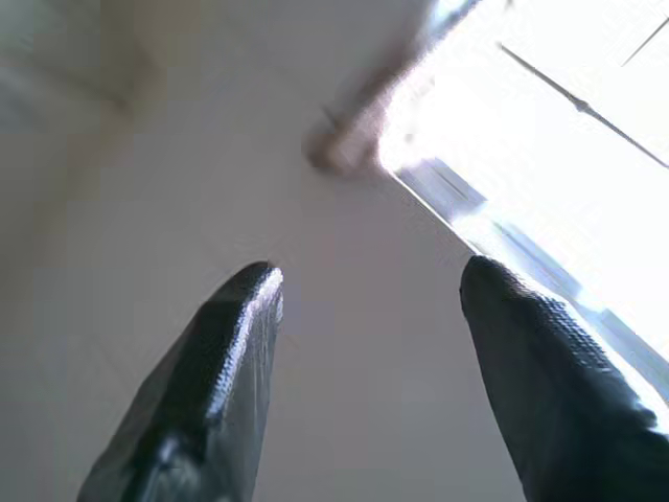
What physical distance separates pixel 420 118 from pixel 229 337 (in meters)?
0.506

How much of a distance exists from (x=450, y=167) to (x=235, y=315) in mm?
484

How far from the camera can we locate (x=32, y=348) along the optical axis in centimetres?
85.2

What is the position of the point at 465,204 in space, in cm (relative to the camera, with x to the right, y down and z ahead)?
(15.7, -5.0, 50.7)

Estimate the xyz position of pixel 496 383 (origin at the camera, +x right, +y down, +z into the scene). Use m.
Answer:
(0.032, 0.027, 0.083)

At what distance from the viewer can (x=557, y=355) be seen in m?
0.063

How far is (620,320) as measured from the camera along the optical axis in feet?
1.634

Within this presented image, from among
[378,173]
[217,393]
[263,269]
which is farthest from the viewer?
[378,173]

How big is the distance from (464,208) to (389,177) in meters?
0.097

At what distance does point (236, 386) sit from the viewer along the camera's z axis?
2.49 inches

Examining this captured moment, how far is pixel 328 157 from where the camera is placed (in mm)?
541

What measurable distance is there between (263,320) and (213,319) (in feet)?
0.045

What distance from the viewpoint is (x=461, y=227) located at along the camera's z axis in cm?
50.4

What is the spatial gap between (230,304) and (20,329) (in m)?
0.994

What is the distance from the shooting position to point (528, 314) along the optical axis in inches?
2.81

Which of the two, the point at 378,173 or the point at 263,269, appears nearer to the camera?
the point at 263,269

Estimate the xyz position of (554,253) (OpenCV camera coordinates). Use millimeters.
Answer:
(273, 9, 525)

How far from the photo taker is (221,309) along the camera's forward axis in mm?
74

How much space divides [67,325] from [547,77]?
0.939 meters

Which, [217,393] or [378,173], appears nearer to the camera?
[217,393]

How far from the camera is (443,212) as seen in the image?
49.5cm

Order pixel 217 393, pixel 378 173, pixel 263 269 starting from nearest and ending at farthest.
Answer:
pixel 217 393 < pixel 263 269 < pixel 378 173
